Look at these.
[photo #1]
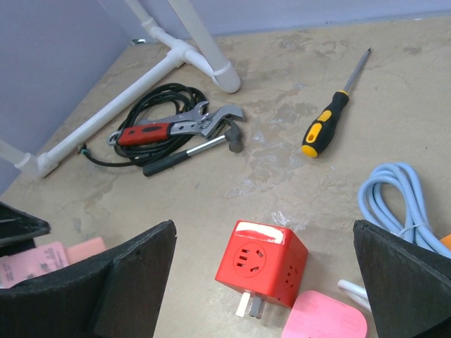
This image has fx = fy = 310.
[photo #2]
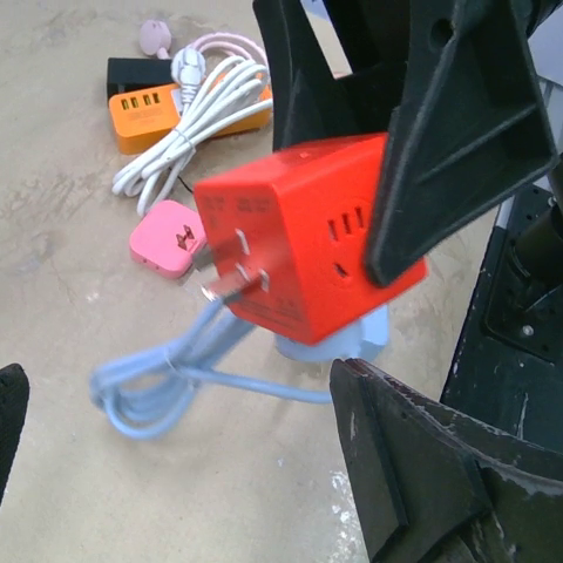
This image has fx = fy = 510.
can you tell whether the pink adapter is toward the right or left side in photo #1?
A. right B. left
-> A
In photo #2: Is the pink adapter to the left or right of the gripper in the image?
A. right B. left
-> B
